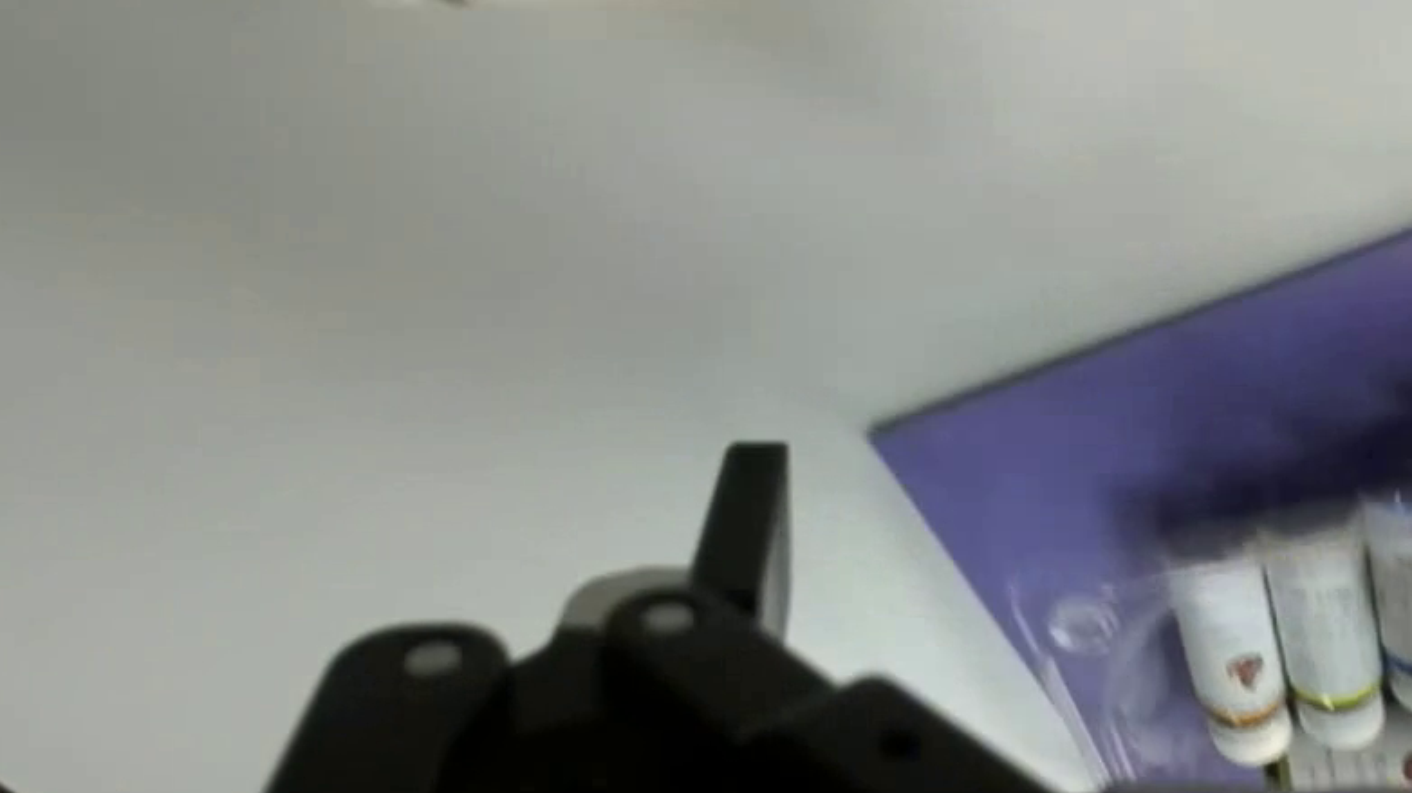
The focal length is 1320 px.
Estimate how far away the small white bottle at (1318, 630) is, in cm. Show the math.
True size: about 2.2 cm
Opposite edges: (1281, 636), (1374, 621)
Size in the image = sqrt((1374 - 1281)^2 + (636 - 621)^2) = 94 px
Depth = focal length * true size / size in the image = 1320 * 2.2 / 94 = 30.9 cm
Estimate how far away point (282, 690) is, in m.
0.443
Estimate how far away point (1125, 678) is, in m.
0.380
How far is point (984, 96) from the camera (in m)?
0.280
